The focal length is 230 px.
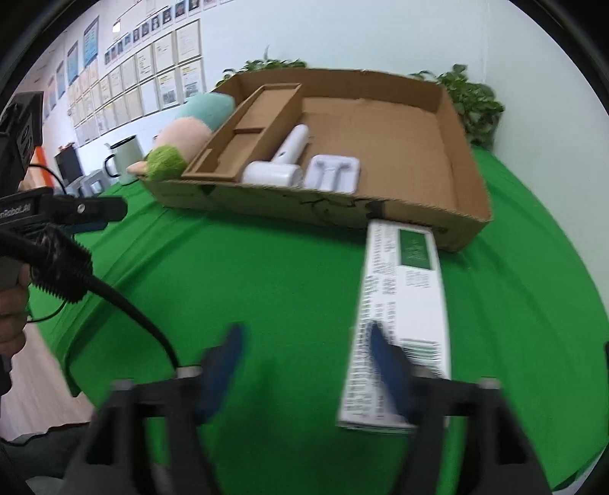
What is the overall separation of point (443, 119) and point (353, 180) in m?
0.284

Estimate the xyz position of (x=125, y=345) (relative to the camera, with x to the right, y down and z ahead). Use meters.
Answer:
(-0.169, 0.080, 0.162)

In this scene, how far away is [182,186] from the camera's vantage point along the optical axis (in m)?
0.273

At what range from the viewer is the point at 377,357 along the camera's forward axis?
3.92 inches

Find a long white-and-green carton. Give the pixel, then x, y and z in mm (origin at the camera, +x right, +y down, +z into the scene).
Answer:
(404, 305), at (75, 34, 164)

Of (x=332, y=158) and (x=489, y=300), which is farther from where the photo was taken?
(x=332, y=158)

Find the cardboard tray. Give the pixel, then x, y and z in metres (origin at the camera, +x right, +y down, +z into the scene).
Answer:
(465, 153), at (0.236, -0.157, 0.256)

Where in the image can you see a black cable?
(114,297)

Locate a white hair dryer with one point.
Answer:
(282, 164)

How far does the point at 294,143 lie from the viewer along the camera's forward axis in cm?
32.9

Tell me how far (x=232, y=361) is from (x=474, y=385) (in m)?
0.100

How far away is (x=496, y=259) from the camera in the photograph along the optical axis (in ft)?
0.796

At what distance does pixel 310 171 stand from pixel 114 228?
1.152 feet

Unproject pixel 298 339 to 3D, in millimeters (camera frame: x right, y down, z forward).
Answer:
(-5, 66, 189)

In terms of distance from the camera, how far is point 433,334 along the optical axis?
0.145 metres

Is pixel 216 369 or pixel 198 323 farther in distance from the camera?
pixel 198 323

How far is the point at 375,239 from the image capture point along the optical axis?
219 mm

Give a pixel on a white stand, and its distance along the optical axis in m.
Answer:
(335, 173), 0.310 m

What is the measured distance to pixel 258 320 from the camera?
0.200m

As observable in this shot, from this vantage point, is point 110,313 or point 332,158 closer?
point 110,313

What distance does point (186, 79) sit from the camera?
1.228 m

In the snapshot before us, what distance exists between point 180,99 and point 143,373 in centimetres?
205.1
